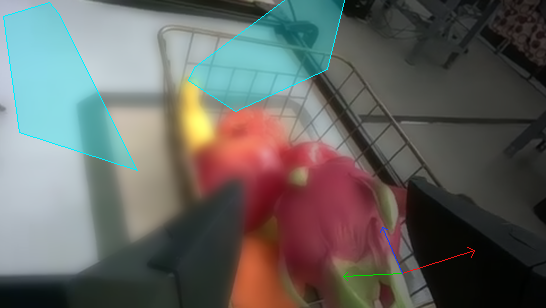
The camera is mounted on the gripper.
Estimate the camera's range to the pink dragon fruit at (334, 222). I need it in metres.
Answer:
Around 0.22 m.
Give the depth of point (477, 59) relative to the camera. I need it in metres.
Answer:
Around 4.04 m.
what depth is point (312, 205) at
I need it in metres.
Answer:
Around 0.23 m.
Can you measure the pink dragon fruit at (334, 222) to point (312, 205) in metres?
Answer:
Around 0.02 m.
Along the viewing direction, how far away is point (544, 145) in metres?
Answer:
Around 2.87 m.
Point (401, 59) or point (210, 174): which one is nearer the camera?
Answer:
Point (210, 174).
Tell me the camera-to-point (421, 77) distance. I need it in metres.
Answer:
Around 3.02 m.
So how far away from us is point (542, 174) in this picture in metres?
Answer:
Around 2.62 m.
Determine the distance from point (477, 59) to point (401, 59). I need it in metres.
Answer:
Around 1.56 m.
